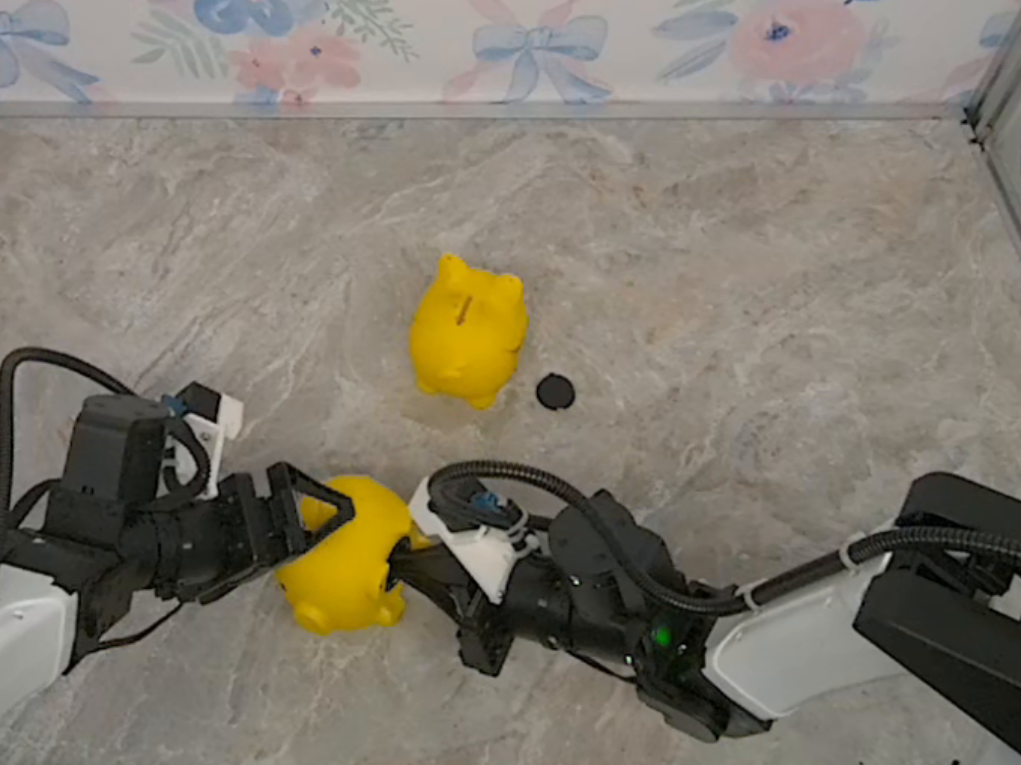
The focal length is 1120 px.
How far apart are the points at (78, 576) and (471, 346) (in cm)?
42.4
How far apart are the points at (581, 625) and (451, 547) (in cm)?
9.9
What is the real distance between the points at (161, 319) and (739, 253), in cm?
57.1
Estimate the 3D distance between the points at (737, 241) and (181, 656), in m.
0.66
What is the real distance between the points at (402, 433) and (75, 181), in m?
0.45
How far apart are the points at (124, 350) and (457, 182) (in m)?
0.38
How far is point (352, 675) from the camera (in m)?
0.86
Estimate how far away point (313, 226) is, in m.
1.14
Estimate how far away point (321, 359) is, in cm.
103.5
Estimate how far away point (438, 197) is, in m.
1.16
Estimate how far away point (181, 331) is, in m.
1.05
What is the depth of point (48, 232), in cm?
113.5
